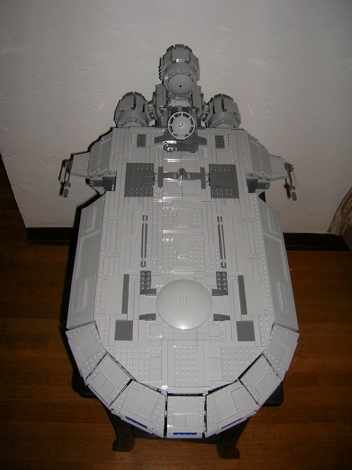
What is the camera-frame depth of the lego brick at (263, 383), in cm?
64.3
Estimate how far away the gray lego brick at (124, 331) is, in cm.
63.5
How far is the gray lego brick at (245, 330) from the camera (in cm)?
64.2
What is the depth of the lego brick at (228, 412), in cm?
61.8
